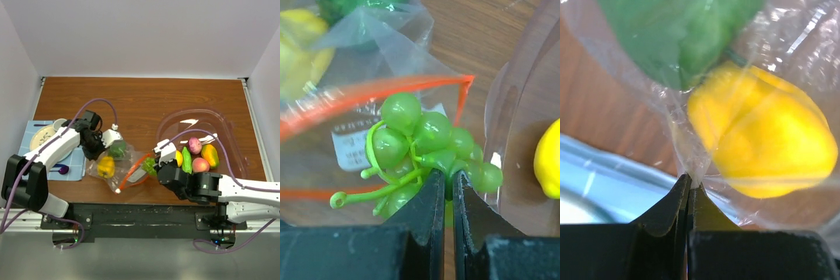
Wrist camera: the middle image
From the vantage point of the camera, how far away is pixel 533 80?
324 mm

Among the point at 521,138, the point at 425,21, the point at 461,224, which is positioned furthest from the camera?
the point at 425,21

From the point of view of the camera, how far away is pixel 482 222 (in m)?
0.082

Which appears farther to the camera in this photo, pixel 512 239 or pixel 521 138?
pixel 521 138

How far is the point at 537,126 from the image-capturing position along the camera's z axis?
1.024 ft

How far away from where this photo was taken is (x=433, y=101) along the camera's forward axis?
32.2cm

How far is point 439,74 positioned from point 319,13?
144 millimetres

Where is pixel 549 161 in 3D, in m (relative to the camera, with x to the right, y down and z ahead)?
(0.107, 0.018, 0.243)

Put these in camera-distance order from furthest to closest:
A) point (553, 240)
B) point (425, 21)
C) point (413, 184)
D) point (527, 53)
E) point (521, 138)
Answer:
1. point (425, 21)
2. point (521, 138)
3. point (527, 53)
4. point (413, 184)
5. point (553, 240)

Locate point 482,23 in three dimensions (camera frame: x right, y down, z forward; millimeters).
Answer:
(71, -134, 344)

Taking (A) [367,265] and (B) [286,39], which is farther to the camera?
(B) [286,39]

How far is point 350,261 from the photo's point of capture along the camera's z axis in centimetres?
3.2

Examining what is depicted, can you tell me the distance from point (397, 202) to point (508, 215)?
0.613 feet

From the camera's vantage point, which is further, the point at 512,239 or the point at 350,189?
the point at 350,189

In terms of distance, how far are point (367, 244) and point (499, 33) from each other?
1.139 ft

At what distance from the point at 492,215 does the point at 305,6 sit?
1.107 ft

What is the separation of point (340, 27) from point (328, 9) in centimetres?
2.6

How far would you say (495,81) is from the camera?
0.327 meters

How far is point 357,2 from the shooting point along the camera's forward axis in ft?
1.050

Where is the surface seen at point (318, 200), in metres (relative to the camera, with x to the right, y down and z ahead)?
(-0.101, 0.061, 0.318)

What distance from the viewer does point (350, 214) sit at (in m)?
0.312

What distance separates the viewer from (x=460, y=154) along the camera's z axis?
6.20 inches

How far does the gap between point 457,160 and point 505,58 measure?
0.738ft
